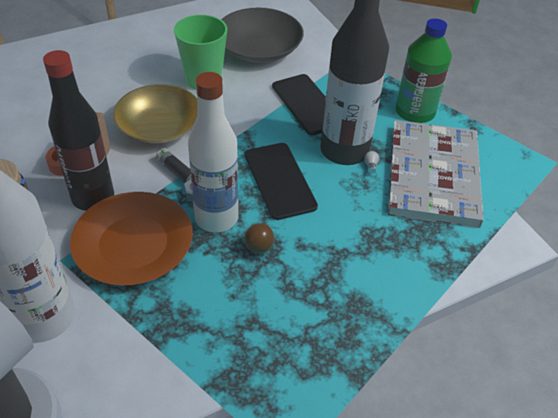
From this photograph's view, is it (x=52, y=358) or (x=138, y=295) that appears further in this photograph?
(x=138, y=295)

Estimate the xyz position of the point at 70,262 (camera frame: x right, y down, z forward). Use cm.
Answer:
(-26.8, 6.9, 83.3)

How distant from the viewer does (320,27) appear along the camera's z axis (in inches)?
47.81

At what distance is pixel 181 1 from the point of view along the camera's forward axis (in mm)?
2538

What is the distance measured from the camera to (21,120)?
101.3cm

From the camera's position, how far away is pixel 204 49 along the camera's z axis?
3.294 ft

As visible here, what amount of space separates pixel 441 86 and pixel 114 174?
1.682ft

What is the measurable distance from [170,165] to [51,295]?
287mm

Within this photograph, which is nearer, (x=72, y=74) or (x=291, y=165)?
(x=72, y=74)

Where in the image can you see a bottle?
[213, 159]

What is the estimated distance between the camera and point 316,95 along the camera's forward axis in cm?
106.5

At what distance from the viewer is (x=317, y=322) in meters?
0.787

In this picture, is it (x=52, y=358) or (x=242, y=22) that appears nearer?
(x=52, y=358)

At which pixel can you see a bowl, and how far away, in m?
(156, 113), 1.029 m

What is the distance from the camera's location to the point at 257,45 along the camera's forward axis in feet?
3.810

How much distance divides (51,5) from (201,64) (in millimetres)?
1726

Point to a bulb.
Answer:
(371, 161)

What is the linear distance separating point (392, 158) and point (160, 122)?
363 millimetres

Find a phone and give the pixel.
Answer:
[280,181]

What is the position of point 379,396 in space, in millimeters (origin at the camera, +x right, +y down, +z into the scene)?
(228, 425, 1465)

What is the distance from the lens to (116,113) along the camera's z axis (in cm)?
98.6
